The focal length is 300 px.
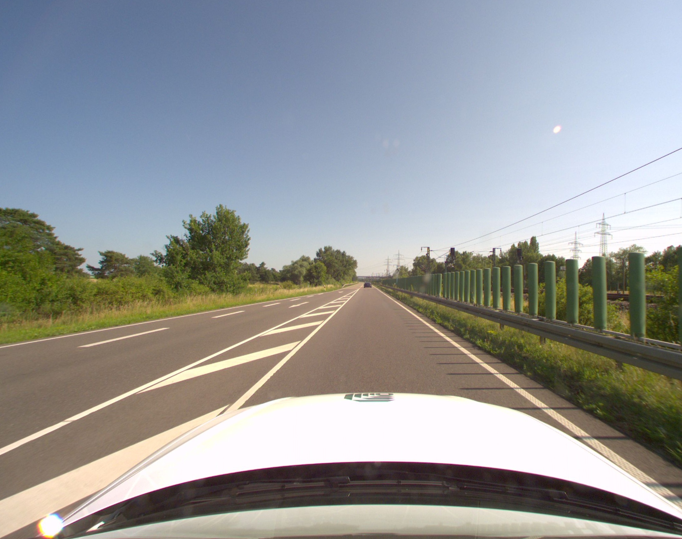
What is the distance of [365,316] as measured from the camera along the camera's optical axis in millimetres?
12770

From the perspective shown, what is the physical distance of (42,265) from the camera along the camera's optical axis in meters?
13.2

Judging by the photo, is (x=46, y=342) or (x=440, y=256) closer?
(x=46, y=342)

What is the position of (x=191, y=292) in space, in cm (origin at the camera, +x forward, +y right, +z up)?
(2153, -1013, -159)

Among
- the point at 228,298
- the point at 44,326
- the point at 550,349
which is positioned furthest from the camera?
the point at 228,298

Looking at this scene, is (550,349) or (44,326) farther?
(44,326)

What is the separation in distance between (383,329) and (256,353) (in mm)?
4261

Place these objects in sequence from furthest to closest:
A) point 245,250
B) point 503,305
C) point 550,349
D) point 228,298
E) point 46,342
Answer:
point 245,250, point 228,298, point 46,342, point 503,305, point 550,349

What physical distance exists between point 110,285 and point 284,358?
14294 mm

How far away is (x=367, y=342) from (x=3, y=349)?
8.85 metres

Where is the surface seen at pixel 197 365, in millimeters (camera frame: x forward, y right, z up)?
(5775, -2631, -1768)

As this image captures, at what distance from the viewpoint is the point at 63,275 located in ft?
44.6

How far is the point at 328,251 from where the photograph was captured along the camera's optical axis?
79.4 m

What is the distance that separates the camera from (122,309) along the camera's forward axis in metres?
15.8

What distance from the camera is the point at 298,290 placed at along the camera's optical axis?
41139 mm

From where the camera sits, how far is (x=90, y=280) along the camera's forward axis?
14.8 m

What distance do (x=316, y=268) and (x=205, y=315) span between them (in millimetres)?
45569

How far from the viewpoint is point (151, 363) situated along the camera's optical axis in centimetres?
604

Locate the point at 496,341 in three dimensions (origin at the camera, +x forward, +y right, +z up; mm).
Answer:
(6635, 3611, -1655)

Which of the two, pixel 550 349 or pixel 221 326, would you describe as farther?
pixel 221 326

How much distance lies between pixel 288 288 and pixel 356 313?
27.3 meters

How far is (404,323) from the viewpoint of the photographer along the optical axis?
1038cm

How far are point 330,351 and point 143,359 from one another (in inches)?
150
